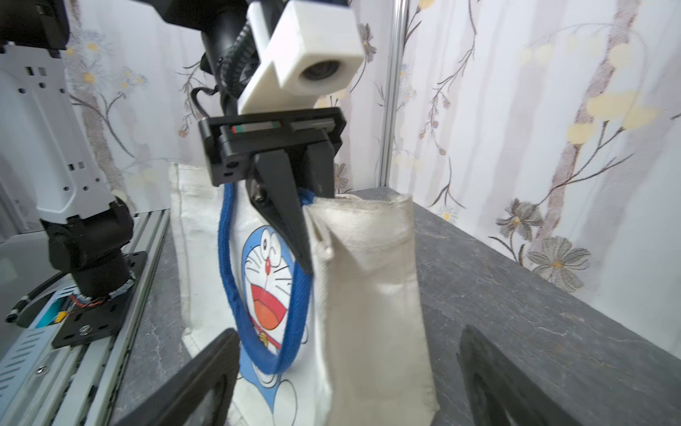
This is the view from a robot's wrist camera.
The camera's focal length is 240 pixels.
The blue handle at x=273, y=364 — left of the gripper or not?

yes

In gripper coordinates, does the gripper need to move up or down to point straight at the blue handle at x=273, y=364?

Move down.

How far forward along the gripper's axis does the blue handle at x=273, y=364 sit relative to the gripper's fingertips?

Around 5.4 cm to go.

